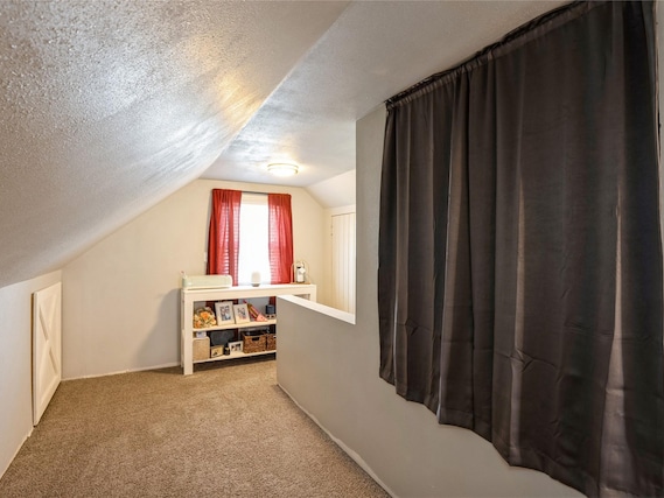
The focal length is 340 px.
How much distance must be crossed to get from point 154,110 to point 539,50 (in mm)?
1173

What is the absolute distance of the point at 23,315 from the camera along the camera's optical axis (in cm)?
244

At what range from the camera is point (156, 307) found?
3.89 m

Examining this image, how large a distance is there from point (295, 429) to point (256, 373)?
126 cm

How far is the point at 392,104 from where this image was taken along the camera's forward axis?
1768mm

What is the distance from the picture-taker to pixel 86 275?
11.8ft

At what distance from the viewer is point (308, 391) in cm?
266

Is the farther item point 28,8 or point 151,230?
point 151,230

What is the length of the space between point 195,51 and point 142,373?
384 cm

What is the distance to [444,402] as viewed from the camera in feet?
4.53

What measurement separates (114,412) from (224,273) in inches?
67.8

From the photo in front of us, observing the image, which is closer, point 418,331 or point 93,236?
point 418,331

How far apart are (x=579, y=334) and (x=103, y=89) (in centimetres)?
131

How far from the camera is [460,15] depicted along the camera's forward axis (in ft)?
3.60

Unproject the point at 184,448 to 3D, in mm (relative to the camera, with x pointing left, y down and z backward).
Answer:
(956, 1303, -2283)

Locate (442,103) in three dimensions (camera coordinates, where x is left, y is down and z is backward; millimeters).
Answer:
(-484, -634, -1465)

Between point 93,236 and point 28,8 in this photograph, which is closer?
point 28,8

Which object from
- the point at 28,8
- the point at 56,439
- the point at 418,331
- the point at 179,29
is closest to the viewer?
the point at 28,8

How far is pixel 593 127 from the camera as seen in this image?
0.95 m

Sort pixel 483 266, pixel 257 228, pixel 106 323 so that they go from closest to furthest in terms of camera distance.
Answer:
1. pixel 483 266
2. pixel 106 323
3. pixel 257 228

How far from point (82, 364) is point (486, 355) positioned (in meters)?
3.93

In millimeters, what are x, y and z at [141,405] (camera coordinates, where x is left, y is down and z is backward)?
(1578, 1302, -2928)

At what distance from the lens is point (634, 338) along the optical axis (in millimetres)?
868
